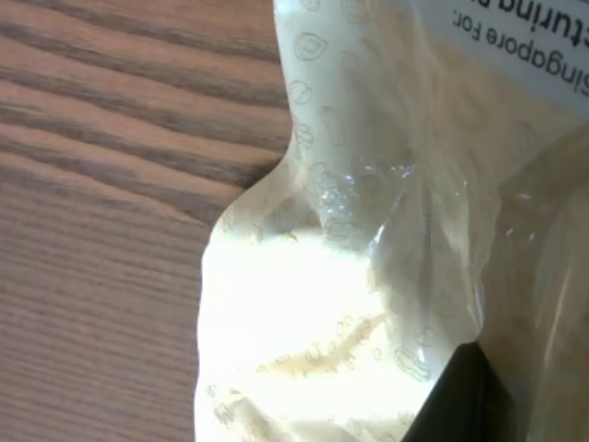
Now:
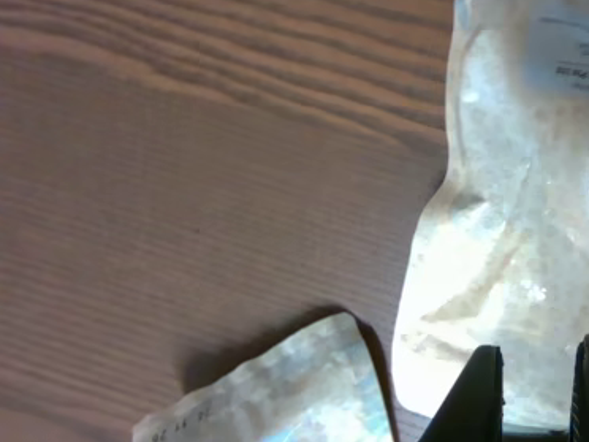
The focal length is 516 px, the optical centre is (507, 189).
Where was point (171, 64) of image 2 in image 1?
out of view
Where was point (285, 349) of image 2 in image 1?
out of view
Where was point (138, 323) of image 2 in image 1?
out of view
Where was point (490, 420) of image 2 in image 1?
on the gripper
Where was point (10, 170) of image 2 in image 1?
out of view
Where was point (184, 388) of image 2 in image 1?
out of view
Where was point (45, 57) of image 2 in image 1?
out of view
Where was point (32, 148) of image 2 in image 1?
out of view
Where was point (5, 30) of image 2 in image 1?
out of view
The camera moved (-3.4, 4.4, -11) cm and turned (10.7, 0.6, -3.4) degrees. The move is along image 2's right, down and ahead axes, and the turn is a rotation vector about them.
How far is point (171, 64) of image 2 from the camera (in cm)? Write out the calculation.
In image 1: out of view, so can't triangulate
Estimated depth ≈ 23.7 cm
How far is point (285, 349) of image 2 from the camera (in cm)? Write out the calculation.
In image 1: out of view, so can't triangulate
Estimated depth ≈ 23.8 cm
